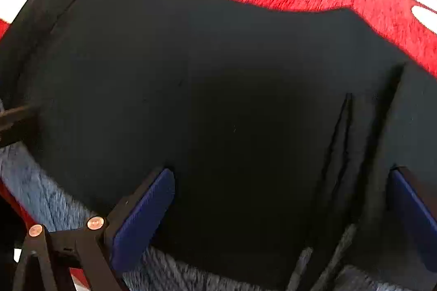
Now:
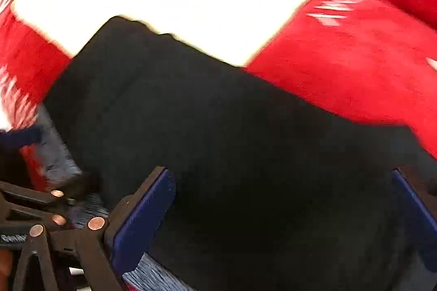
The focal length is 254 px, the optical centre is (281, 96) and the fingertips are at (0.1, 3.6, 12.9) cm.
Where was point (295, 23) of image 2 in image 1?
out of view
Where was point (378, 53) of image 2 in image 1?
out of view
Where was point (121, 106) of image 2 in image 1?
[55, 41]
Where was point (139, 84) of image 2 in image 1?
[71, 17]
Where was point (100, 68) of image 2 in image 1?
[34, 17]
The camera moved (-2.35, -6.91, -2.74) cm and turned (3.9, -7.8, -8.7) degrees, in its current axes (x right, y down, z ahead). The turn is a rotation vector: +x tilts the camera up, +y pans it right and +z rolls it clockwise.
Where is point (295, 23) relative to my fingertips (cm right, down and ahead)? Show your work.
Match in image 1: out of view, so can't triangulate
Depth by eye ≈ 31.3 cm
Right of the camera ≈ 1.8 cm
Down from the camera ≈ -9.4 cm
From the fingertips = (right, down, depth) - fingertips = (1.8, -9.4, 31.3) - (0.1, 3.6, 12.9) = (1.7, -13.0, 18.4) cm
Between the fingers? no
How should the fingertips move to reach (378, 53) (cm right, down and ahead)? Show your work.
Match in image 1: out of view, so can't triangulate
Depth by eye ≈ 29.9 cm
Right of the camera ≈ 12.1 cm
Down from the camera ≈ -5.5 cm
From the fingertips = (right, down, depth) - fingertips = (12.1, -5.5, 29.9) - (0.1, 3.6, 12.9) = (12.0, -9.1, 17.0) cm
Between the fingers? no
